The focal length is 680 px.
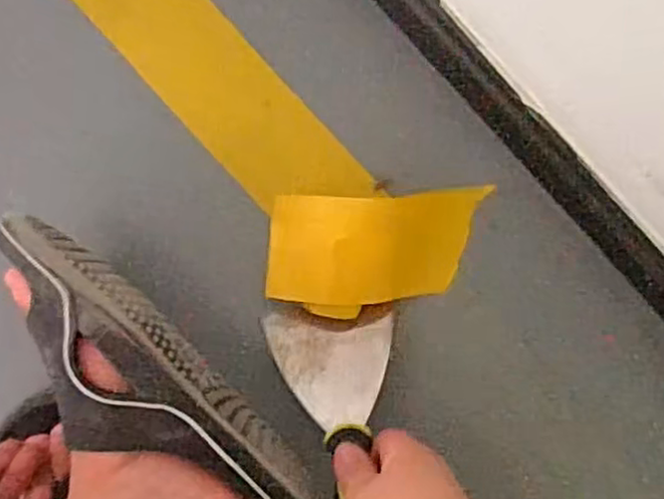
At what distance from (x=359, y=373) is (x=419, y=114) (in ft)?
0.637

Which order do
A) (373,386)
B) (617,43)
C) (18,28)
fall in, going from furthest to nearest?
1. (18,28)
2. (373,386)
3. (617,43)

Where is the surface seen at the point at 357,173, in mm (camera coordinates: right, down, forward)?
(19, -56, 502)

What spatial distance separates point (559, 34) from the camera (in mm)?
410

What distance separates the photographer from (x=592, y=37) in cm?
40.4

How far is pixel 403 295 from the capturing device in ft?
1.642

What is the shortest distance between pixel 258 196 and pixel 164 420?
0.561ft

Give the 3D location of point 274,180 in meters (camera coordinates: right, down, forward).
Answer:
(-0.042, -0.050, 0.496)

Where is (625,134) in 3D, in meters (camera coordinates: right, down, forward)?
(0.181, -0.071, 0.419)

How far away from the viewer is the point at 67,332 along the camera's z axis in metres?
0.398

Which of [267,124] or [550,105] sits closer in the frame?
[550,105]

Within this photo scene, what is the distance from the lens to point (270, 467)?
420 mm

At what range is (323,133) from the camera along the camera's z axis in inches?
19.62

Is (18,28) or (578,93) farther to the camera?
(18,28)

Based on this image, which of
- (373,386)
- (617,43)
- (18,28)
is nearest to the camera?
(617,43)

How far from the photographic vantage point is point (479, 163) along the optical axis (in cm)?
49.8

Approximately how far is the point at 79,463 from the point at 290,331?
16.3cm

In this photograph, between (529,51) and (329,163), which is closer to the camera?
(529,51)

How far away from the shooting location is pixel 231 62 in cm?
49.1

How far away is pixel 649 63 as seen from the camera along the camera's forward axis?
1.298ft

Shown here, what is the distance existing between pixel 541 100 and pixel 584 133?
0.035m

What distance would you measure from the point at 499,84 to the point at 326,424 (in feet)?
0.832

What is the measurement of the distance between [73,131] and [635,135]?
0.463 metres
